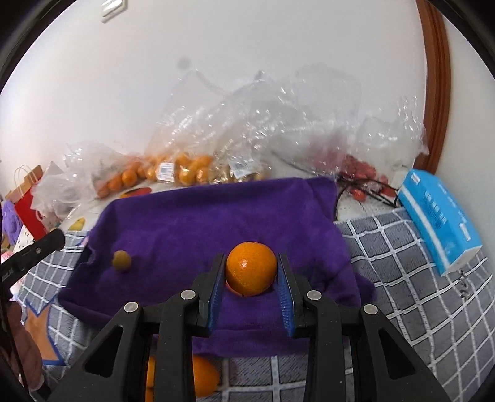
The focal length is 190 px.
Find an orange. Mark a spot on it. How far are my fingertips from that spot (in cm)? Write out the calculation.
Where the fingertips would meet: at (252, 263), depth ≈ 12.9 cm
Orange: at (251, 267), depth ≈ 10.0 cm
Forward = object depth − fingertip depth = 10.0 − 12.9 = -2.9 cm
Right of the fingertips ≈ -0.1 cm
Down from the fingertips ≈ -0.6 cm
Straight-line distance = √(forward² + right² + down²) = √((-2.9)² + (-0.1)² + (-0.6)²) = 3.0 cm
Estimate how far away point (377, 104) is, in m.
0.32
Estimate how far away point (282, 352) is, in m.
0.12
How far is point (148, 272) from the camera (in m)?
0.20
